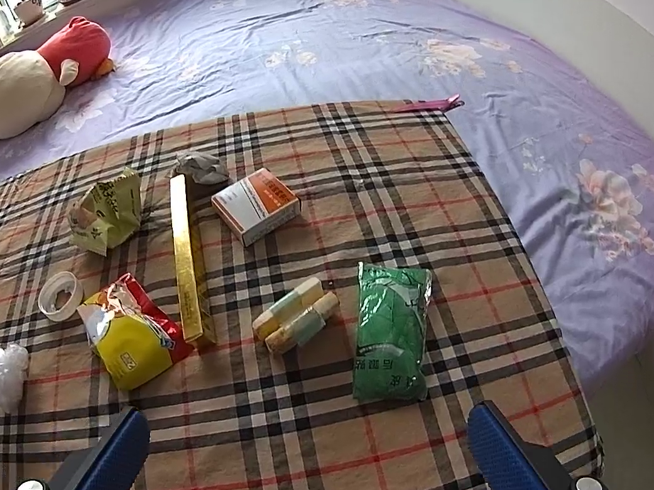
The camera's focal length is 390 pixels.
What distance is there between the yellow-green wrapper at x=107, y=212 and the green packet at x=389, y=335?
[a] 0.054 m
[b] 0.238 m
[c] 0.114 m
[b] 0.238 m
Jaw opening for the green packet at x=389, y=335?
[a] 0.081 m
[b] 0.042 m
[b] 0.042 m
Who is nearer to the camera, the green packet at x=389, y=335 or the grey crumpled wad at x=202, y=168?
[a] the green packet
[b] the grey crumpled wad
[a] the green packet
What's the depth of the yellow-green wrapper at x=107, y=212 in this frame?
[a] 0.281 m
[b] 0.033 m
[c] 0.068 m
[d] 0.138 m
[a] 0.281 m
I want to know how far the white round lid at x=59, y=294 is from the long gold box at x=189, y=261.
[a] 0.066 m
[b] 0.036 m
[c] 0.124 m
[c] 0.124 m
